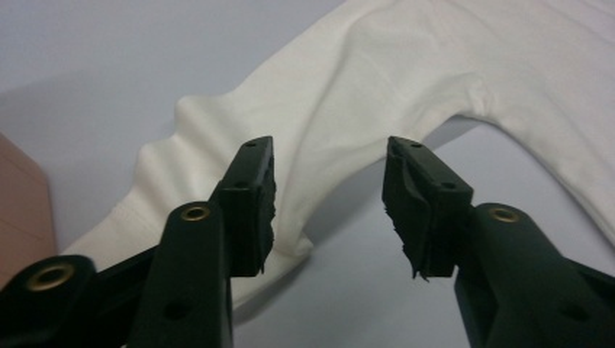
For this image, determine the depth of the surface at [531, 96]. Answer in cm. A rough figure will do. 17
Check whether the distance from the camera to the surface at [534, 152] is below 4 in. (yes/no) no
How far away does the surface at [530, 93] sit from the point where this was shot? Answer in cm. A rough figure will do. 17
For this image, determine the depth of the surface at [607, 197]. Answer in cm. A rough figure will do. 14
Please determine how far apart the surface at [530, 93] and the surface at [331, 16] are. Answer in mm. 132
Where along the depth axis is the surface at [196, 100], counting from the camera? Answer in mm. 178
